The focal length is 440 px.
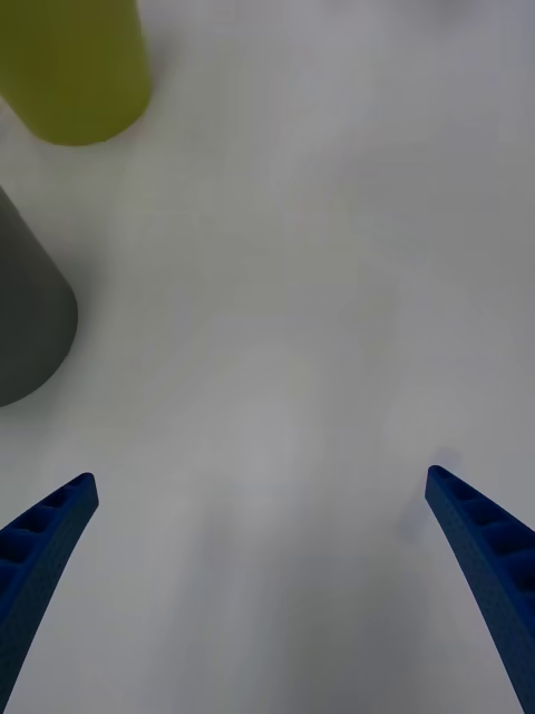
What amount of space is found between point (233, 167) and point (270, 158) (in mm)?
39

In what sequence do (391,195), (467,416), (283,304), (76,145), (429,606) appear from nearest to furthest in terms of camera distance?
1. (429,606)
2. (467,416)
3. (283,304)
4. (391,195)
5. (76,145)

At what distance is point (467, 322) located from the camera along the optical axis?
385 mm

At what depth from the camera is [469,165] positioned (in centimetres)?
43.9

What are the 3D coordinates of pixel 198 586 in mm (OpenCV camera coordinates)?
(-51, 172, 330)

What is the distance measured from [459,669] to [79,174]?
1.818ft

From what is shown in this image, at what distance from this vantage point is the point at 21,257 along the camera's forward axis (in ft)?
1.007

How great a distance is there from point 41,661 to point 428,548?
29.9 centimetres

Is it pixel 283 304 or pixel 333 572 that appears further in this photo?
pixel 283 304

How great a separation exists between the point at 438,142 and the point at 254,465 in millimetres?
376

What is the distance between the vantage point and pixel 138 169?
461mm

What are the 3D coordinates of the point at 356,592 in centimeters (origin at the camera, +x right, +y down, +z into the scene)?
(6.7, 17.2, 32.1)

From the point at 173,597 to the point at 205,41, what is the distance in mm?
588

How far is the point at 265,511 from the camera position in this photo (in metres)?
0.344

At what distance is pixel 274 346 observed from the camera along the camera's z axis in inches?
15.28

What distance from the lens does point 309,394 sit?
37.2cm

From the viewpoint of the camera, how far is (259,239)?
0.424 meters

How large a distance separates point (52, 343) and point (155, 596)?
22.0 cm

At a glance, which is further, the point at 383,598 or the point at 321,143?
the point at 321,143

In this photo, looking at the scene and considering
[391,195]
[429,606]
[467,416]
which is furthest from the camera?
[391,195]

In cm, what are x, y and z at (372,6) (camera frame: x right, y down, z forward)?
(12.8, -42.3, 51.9)

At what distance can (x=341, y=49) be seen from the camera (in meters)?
0.499

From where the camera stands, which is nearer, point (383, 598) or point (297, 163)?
point (383, 598)
